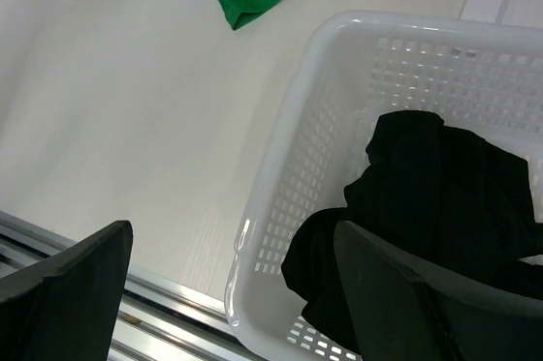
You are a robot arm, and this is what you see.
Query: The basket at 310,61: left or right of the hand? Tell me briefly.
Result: From what I can see, right.
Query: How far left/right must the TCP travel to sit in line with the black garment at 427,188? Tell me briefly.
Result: About 125 mm to the right, I think.
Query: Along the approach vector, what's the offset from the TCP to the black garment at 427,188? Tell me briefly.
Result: Around 72 mm forward.
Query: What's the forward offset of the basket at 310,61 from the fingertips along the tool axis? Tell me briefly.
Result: Around 177 mm forward.
